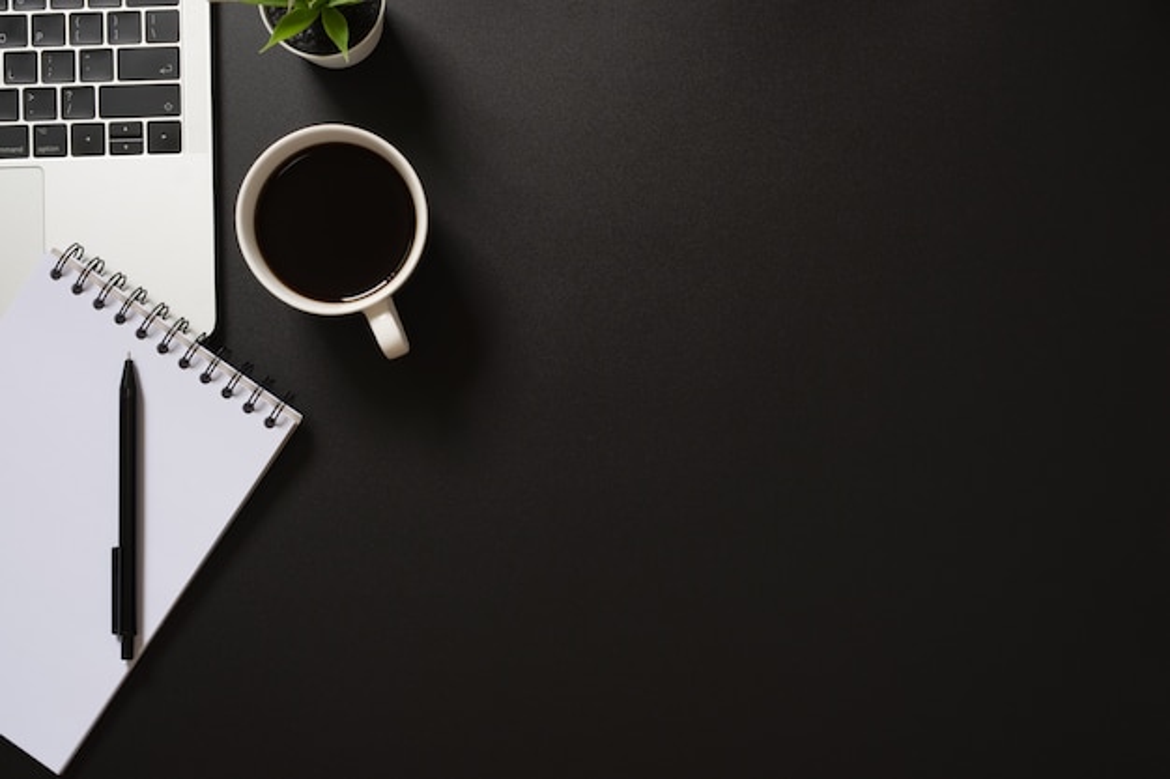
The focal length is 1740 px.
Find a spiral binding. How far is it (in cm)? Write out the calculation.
Position in the image: (171, 333)
Edges: (60, 254), (283, 415)
Size in pixels = √((283 - 60)² + (415 - 254)²) = 275 px
Physical size ≈ 13.3 cm
Distance from the camera = focal length · physical size / size in pixels = 1740 · 13.3 / 275 = 84.2 cm
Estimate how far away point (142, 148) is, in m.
0.833
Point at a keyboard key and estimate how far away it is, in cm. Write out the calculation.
Position in the image: (139, 101)
Edges: (98, 103), (178, 98)
Size in pixels = √((178 - 98)² + (103 - 98)²) = 80 px
Physical size ≈ 3.8 cm
Distance from the camera = focal length · physical size / size in pixels = 1740 · 3.8 / 80 = 82.7 cm
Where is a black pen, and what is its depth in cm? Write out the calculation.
Position in the image: (126, 512)
Edges: (126, 658), (129, 355)
Size in pixels = √((129 - 126)² + (658 - 355)²) = 303 px
Physical size ≈ 14.6 cm
Distance from the camera = focal length · physical size / size in pixels = 1740 · 14.6 / 303 = 83.8 cm
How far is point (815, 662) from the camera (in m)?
0.857
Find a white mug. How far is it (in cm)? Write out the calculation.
Position in the image: (365, 301)
Edges: (281, 139), (404, 354)
Size in pixels = √((404 - 281)² + (354 - 139)²) = 248 px
Physical size ≈ 11.5 cm
Distance from the camera = focal length · physical size / size in pixels = 1740 · 11.5 / 248 = 80.7 cm
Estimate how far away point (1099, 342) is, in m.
0.860
